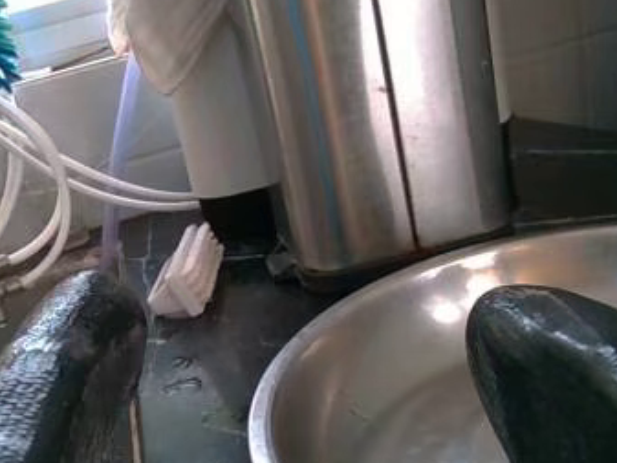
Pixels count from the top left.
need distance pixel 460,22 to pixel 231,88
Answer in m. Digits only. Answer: 0.143
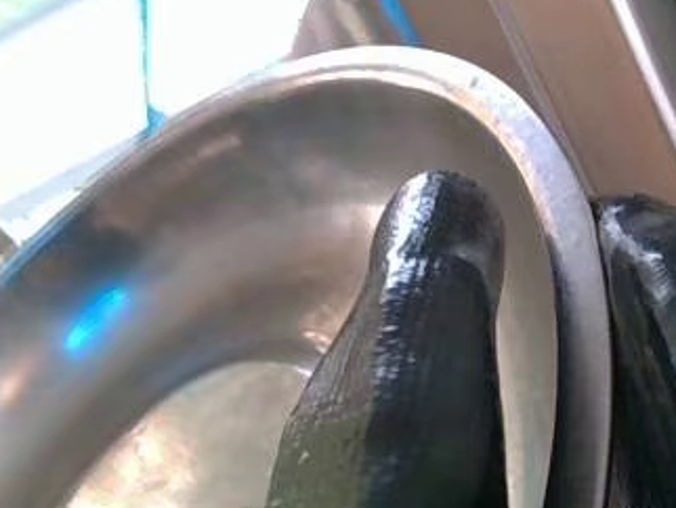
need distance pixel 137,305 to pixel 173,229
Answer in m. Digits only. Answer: 0.022
